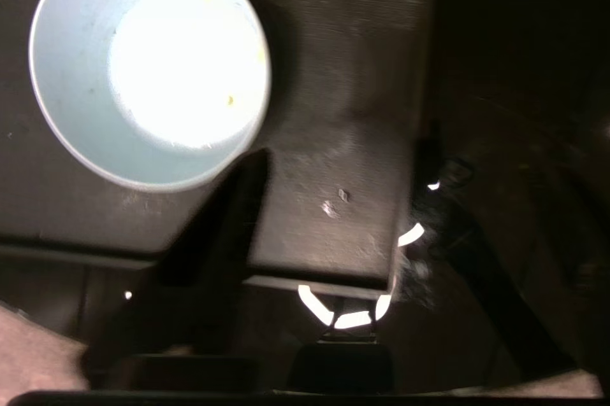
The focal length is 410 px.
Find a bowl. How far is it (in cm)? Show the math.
Pixel: (149, 55)
Opposite edges: (30, 69), (269, 69)
Size in pixels = 269 - 30 = 239 px
Physical size ≈ 12.7 cm
Distance from the camera = focal length × physical size / size in pixels = 410 × 12.7 / 239 = 21.8 cm
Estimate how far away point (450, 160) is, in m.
0.23
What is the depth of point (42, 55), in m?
0.22
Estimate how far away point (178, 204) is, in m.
0.24
